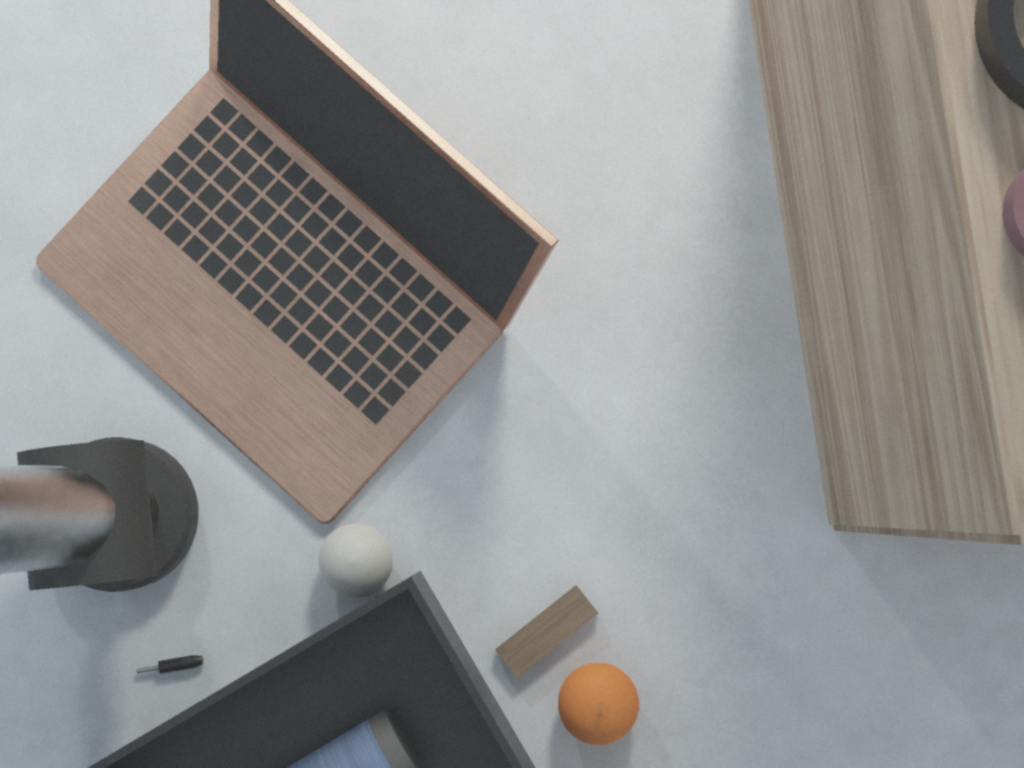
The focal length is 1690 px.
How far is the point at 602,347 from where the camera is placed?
133.2cm

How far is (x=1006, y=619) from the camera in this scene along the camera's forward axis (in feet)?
4.319

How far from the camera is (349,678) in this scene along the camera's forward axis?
131.1 cm

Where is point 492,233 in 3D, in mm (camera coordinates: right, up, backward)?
(-14, 106, -1191)

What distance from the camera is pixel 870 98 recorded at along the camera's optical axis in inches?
39.27

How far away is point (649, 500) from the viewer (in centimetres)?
132.4

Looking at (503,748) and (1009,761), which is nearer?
(503,748)

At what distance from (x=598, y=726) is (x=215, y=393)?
390 mm

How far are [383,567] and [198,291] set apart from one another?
0.262m

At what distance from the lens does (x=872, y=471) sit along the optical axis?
113.6 cm

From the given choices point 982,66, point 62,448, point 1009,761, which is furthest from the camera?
point 1009,761

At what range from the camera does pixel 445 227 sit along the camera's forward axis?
1242 millimetres

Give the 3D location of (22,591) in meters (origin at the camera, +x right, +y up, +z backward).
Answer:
(-0.381, -0.162, -1.319)

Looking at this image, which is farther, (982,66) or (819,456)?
(819,456)

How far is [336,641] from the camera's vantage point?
1313mm

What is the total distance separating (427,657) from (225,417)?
244mm

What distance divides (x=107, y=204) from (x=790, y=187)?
0.531 meters
